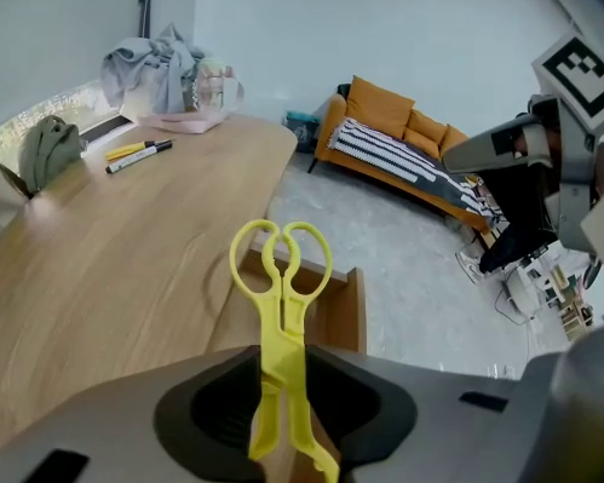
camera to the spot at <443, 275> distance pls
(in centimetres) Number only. 100.0
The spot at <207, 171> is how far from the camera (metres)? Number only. 0.282
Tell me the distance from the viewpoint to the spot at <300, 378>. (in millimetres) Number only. 90
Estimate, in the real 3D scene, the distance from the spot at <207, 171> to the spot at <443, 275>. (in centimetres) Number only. 130.5
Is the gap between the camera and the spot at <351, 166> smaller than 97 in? yep
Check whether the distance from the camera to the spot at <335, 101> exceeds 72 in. nope
